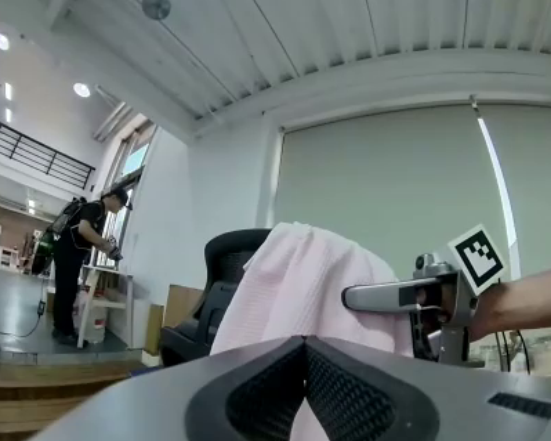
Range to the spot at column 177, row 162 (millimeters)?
Maybe 2558 millimeters.

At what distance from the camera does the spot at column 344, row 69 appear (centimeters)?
Approximately 153.2 centimeters.

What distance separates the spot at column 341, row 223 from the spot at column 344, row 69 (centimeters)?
It's about 133.8 centimeters.

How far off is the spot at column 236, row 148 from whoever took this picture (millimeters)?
2016 millimeters or so.

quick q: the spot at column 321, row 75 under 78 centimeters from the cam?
no

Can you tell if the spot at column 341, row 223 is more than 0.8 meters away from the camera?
yes

